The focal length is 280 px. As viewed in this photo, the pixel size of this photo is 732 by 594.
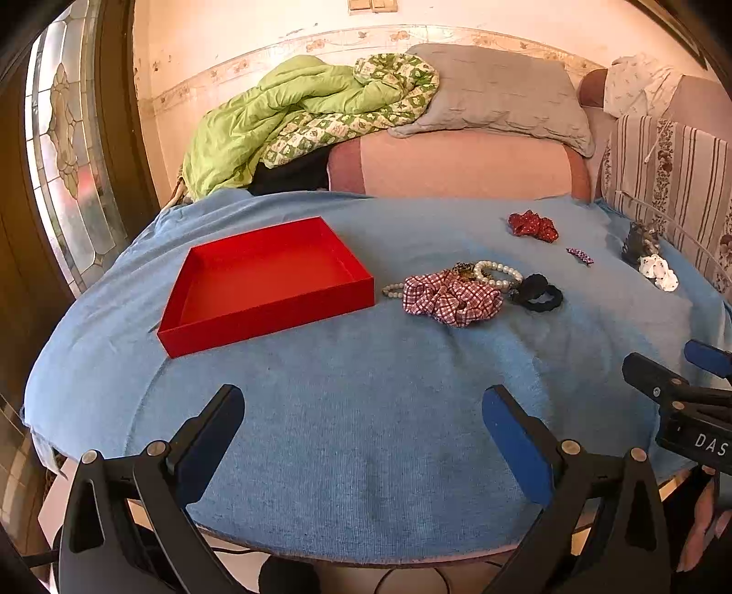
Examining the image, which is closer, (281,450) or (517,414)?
(517,414)

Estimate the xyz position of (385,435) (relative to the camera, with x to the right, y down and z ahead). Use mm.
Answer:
(15, 90, 180)

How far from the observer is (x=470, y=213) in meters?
0.537

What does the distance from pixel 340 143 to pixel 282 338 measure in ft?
2.077

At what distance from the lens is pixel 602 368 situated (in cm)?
18.8

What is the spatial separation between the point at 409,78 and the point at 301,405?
31.17 inches

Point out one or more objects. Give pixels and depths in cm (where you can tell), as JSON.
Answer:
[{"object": "black scrunchie", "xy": [540, 293], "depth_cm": 28.2}, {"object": "small purple clip", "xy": [580, 255], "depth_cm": 35.7}, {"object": "red dotted scrunchie", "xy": [533, 225], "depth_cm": 40.6}, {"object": "stained-glass door", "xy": [64, 151]}, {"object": "empty red tray", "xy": [270, 279], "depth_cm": 36.2}, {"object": "red-checked scrunchie", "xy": [451, 297], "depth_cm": 25.0}]

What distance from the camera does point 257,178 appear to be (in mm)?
735

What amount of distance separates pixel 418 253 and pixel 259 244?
0.262 meters

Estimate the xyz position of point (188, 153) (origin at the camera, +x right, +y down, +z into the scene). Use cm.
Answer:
(-58.3, -50.6, 69.8)

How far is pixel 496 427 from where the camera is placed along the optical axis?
9.1 centimetres

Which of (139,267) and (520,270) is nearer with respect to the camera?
(520,270)

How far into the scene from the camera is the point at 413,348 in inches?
9.66

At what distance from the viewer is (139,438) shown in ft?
0.560

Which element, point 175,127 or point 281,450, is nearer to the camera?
point 281,450

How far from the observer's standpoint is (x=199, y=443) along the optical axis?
0.069 metres

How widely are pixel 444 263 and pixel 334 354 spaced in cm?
21.0

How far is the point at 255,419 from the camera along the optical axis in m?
0.196
